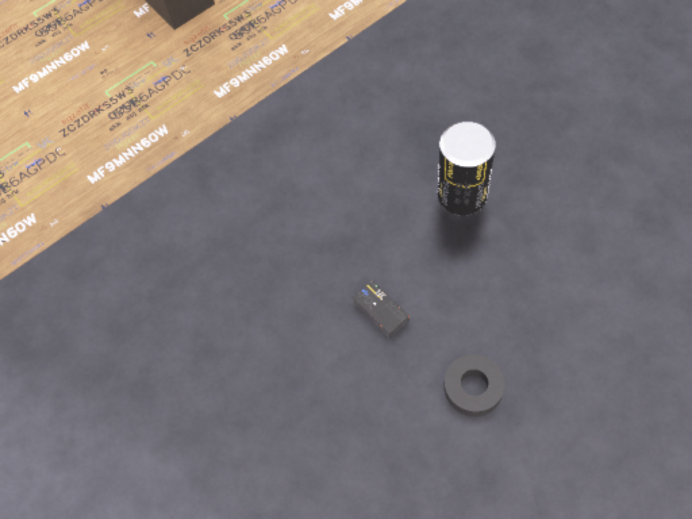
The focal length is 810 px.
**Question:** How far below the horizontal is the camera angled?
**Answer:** 62°

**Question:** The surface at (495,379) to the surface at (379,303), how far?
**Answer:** 167 millimetres

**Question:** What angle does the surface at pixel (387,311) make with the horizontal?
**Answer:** 0°

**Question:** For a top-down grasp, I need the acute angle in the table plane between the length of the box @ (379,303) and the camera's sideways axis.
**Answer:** 48°

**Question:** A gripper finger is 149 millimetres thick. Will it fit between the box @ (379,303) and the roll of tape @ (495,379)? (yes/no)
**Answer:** no

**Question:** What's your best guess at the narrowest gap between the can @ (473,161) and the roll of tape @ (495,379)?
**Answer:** 199 millimetres

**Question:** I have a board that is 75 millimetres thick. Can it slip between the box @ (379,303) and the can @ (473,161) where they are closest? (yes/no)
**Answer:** yes

